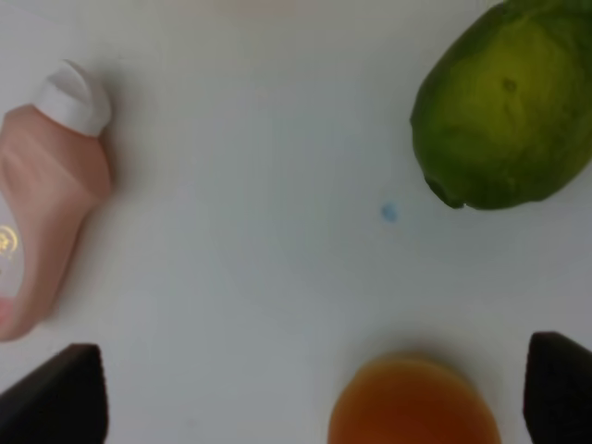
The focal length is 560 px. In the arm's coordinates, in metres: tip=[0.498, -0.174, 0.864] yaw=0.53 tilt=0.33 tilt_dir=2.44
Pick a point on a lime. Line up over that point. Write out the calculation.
Lime: at (506, 111)
Where the gripper would land: (327, 264)
Gap right in the image ≈ 0.059 m
Gap up in the image ≈ 0.061 m
Image right, in the arm's axes = (cos(yaw), sin(yaw)) = (cos(0.53), sin(0.53)) = (0.863, 0.506)
Image up, in the arm's axes = (-sin(yaw), cos(yaw)) = (-0.506, 0.863)
Move = gap right * image right + gap up * image up = 0.059 * (0.863, 0.506) + 0.061 * (-0.506, 0.863) = (0.020, 0.082) m
Goal = tip + move = (0.498, -0.174) + (0.020, 0.082) = (0.518, -0.092) m
Length of the move = sqrt(0.020^2 + 0.082^2) = 0.084 m
Already lined up (within 0.02 m)? 0.084 >= 0.02, so no
